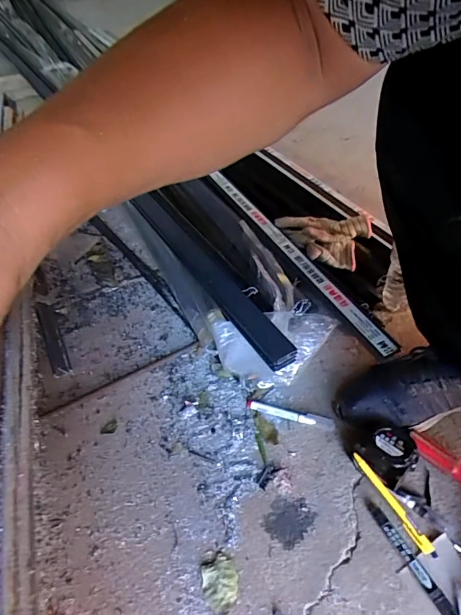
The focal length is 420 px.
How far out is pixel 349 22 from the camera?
22.3 centimetres

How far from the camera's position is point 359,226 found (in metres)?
0.84

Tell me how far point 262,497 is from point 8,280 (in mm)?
468

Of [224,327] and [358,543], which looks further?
[224,327]

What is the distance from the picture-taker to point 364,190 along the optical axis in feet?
3.54

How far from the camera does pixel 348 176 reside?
1.06m

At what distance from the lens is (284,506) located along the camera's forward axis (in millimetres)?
531

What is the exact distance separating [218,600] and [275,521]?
0.11m

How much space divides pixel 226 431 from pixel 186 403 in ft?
0.26

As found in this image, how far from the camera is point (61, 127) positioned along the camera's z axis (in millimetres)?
182

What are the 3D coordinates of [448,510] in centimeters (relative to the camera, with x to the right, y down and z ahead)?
(26.7, 24.9, 51.0)

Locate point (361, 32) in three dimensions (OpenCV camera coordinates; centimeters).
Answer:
(7.1, -14.8, 22.5)

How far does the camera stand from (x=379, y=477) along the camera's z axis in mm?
523

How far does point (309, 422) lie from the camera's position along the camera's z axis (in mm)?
611

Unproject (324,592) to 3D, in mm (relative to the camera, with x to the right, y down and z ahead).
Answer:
(104, 314, 459)

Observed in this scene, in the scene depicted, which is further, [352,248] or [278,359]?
[352,248]

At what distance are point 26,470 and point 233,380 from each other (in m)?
0.50

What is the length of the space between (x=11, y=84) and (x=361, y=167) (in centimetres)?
142.8

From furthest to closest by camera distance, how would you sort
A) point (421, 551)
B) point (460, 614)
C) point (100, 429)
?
point (100, 429)
point (421, 551)
point (460, 614)

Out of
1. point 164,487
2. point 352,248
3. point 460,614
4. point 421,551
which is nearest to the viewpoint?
point 460,614

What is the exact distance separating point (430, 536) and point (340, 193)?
0.82 meters

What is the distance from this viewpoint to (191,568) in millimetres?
488
